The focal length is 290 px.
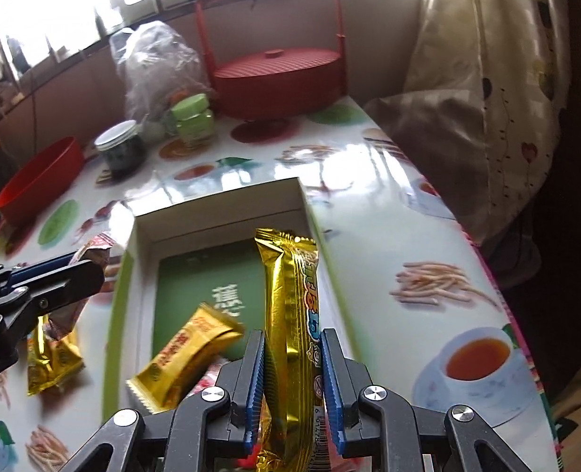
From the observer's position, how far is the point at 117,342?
15.7 cm

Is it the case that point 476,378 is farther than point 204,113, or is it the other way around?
point 204,113

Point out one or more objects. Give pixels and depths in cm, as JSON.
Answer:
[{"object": "long gold-wrapped bar", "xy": [295, 343], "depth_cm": 10.2}, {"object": "box", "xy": [215, 206], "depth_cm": 23.7}, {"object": "gold candy", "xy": [187, 357], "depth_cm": 15.1}]

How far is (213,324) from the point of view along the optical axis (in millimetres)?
170

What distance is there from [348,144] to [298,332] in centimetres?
27.4

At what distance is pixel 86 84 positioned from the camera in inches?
18.48

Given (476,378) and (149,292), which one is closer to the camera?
(476,378)

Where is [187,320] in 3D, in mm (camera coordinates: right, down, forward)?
(-74, 59, 191)

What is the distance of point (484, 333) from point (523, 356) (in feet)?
0.122

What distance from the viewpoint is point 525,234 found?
0.512 meters

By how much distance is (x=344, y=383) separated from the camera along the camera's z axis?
0.080 meters

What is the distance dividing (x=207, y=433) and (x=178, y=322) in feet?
0.469

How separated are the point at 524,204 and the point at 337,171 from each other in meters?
0.423

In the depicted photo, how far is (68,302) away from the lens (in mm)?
108

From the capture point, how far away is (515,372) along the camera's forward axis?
129mm

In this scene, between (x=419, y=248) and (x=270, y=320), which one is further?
(x=419, y=248)

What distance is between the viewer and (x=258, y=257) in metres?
0.222

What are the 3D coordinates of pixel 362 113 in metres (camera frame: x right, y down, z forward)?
(0.107, -0.184, 0.396)
